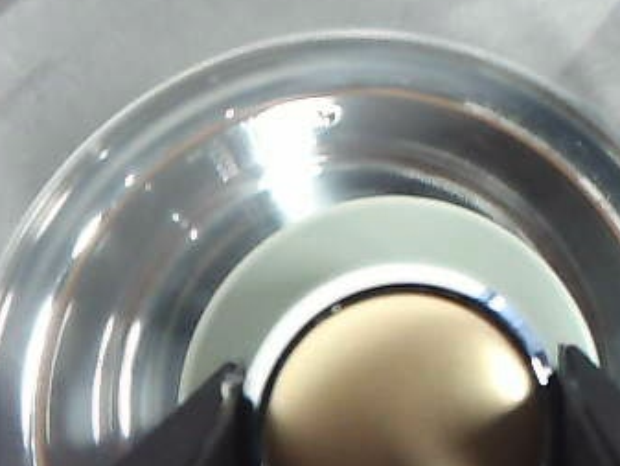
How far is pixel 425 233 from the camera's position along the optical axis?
136 mm

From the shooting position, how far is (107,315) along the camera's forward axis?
27.9 cm

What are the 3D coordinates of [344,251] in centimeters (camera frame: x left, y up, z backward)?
(-0.5, -0.3, -13.1)

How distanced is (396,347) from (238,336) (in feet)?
0.10

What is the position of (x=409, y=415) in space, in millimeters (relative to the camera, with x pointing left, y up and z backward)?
(-14, -25, -115)

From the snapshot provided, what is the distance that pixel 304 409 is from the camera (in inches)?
4.58

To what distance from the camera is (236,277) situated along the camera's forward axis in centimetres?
14.3

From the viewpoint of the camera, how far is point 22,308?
0.24 metres

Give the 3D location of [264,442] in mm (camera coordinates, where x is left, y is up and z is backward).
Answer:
(6, -28, -116)

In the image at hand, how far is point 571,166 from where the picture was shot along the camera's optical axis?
0.28m

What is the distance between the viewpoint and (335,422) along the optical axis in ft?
0.38

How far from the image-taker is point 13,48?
18.6 centimetres

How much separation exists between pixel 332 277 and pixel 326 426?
0.070ft

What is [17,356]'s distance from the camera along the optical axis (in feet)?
0.79
